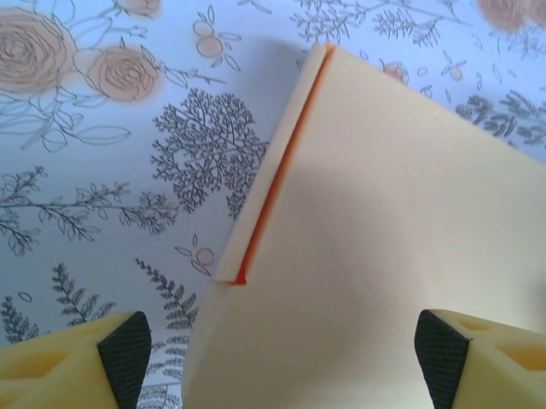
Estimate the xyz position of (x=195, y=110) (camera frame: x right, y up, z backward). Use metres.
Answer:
(-0.038, 0.044, -0.156)

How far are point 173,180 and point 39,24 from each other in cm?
8.9

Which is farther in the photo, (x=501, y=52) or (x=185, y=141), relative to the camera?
(x=501, y=52)

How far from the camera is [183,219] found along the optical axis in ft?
0.477

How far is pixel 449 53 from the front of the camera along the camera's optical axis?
208 mm

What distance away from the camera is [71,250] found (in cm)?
13.1

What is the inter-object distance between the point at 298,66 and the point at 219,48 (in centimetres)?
4.1

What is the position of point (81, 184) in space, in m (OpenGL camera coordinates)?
(-0.080, 0.009, -0.136)

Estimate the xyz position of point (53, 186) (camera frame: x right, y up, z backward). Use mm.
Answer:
(-90, 8, -133)

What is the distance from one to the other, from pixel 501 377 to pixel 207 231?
115mm

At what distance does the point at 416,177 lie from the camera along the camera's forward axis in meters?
0.160

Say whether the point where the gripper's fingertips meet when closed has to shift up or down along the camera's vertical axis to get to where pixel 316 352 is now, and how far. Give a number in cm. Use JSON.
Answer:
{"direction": "down", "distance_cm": 2.5}

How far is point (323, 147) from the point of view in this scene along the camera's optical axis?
14.6 centimetres

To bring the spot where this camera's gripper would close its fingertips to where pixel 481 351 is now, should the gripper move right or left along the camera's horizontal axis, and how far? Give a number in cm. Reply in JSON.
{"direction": "right", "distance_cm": 3.9}

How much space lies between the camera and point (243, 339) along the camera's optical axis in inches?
4.96

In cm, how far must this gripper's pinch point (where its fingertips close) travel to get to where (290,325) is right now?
4.0

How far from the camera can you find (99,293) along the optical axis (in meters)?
0.131

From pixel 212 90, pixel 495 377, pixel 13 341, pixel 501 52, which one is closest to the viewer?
pixel 495 377

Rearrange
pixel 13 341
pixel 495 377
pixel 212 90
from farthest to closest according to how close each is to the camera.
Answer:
1. pixel 212 90
2. pixel 13 341
3. pixel 495 377

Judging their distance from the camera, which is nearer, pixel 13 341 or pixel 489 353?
pixel 489 353

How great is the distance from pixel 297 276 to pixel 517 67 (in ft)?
0.713

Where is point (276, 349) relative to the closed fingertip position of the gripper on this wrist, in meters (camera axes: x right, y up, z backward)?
(-0.001, -0.022, -0.035)

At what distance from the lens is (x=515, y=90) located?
8.63 inches

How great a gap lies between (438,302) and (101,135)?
0.169 m

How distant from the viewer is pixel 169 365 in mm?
134

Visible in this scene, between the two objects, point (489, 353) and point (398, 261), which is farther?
point (398, 261)

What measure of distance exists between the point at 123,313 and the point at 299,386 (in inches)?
3.06
